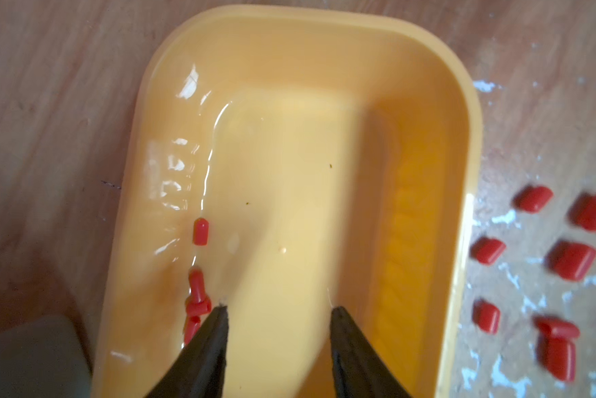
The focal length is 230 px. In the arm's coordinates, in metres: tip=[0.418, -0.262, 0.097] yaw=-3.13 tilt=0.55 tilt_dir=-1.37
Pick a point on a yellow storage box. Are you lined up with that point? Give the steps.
Yellow storage box: pixel (415, 201)
Where the gripper would land: (286, 268)
Error right in the picture ≈ 0.081 m
Error up in the picture ≈ 0.045 m
Picture right, in the arm's axes = (cos(yaw), sin(yaw)) = (cos(-3.13), sin(-3.13)) = (-1.000, -0.012)
Picture up, in the arm's axes = (-sin(yaw), cos(yaw)) = (0.012, -1.000)
Move = error right * picture right + error up * picture up = 0.081 * (-1.000, -0.012) + 0.045 * (0.012, -1.000) = (-0.080, -0.046) m
New position = tip + move = (0.418, -0.262) + (-0.080, -0.046) = (0.338, -0.308) m
Distance to move = sqrt((-0.080)^2 + (-0.046)^2) = 0.092 m
Lined up (within 0.02 m)? 0.092 >= 0.02, so no
